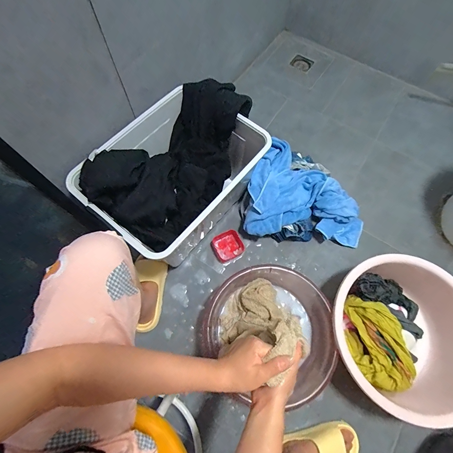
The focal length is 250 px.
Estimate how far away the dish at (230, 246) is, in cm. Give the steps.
Opposite edges: (214, 254), (241, 240)
Real size ≈ 10.6 cm
Size in the image = √((241 - 214)² + (254 - 240)²) = 30 px
Depth = focal length · real size / size in the image = 250 · 10.6 / 30 = 88.3 cm
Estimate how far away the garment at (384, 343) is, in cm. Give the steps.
Opposite edges: (356, 296), (390, 392)
Real size ≈ 28.6 cm
Size in the image = √((390 - 356)² + (392 - 296)²) = 102 px
Depth = focal length · real size / size in the image = 250 · 28.6 / 102 = 70.1 cm
